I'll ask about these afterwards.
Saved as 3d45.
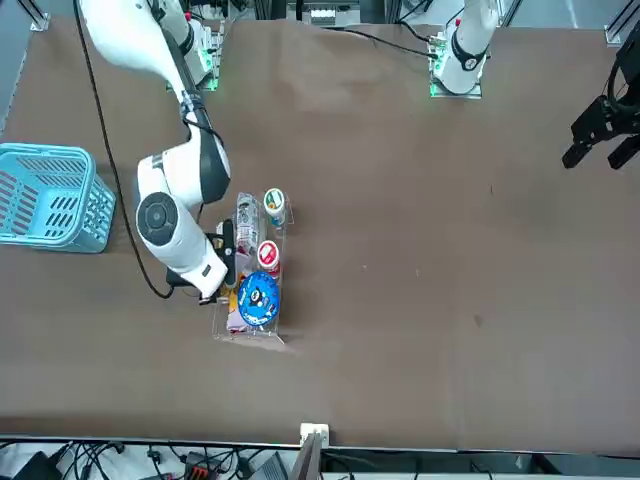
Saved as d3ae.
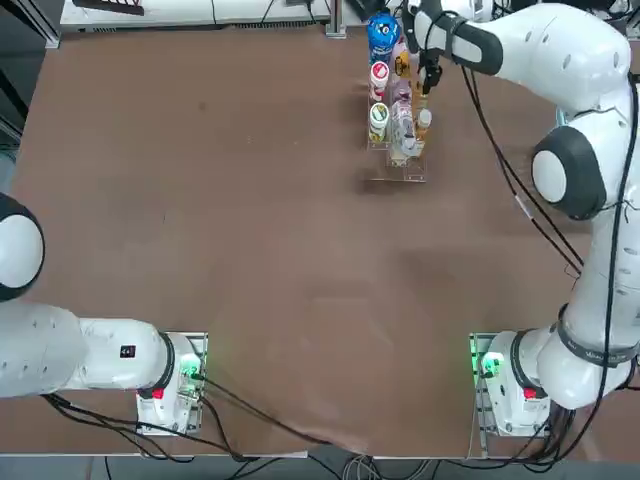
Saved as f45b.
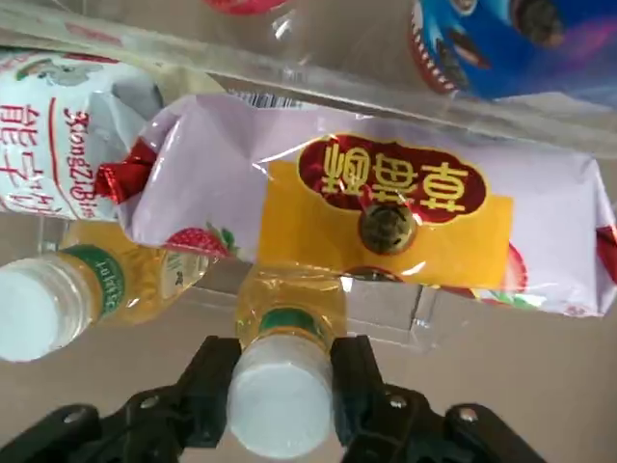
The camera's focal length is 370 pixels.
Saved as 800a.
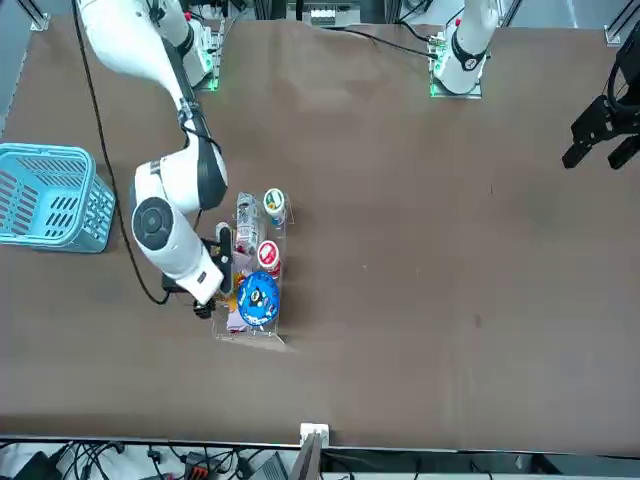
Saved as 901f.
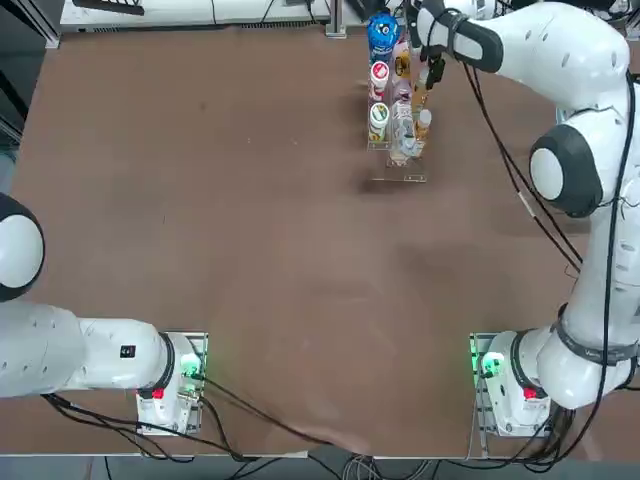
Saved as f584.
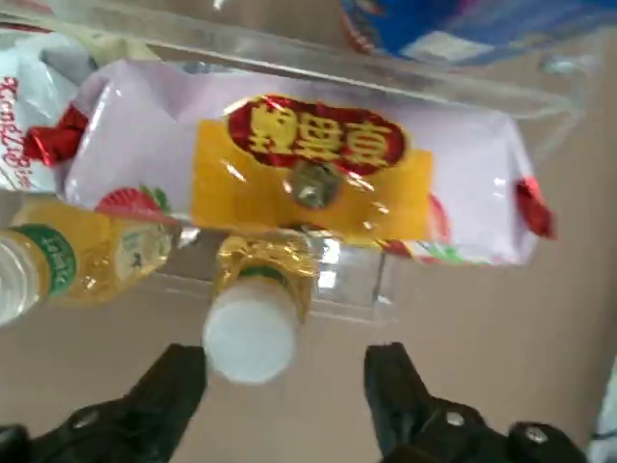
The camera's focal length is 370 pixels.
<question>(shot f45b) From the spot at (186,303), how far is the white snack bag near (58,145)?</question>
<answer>roughly 21.0 centimeters</answer>
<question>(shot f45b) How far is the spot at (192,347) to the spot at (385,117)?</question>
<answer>roughly 26.8 centimeters</answer>
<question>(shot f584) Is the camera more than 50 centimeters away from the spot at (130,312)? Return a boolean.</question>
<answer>false</answer>
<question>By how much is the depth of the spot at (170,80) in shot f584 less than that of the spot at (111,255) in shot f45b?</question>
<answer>6.0 centimeters</answer>
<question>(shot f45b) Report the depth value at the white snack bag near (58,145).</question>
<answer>roughly 12.4 centimeters</answer>
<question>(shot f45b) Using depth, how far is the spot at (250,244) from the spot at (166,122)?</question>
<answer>roughly 4.9 centimeters</answer>
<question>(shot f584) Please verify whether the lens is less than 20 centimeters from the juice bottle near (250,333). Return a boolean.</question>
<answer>true</answer>
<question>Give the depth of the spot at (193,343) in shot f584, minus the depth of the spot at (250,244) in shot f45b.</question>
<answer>20.4 centimeters</answer>
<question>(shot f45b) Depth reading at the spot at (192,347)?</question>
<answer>roughly 32.1 centimeters</answer>
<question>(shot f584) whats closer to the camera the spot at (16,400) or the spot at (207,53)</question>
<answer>the spot at (207,53)</answer>
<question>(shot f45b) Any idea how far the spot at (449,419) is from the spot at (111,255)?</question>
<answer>roughly 16.9 centimeters</answer>
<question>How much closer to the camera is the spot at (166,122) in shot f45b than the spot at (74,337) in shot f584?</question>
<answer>19.6 centimeters</answer>
